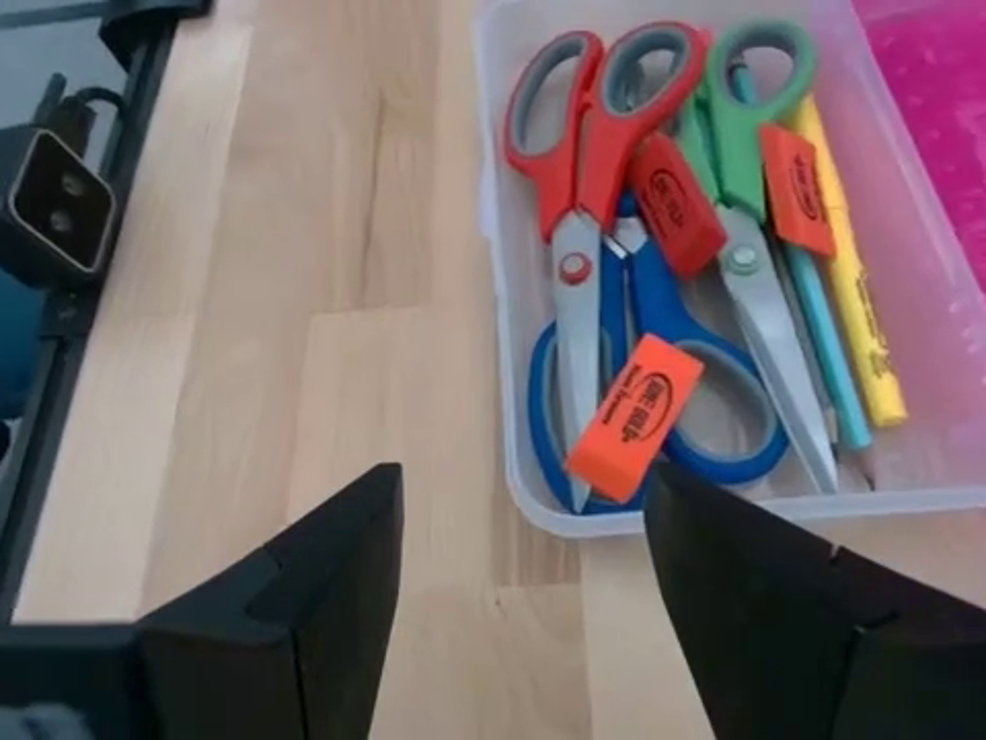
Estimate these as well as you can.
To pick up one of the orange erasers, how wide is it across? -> 2.0 centimetres
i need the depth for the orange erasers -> 18.9 centimetres
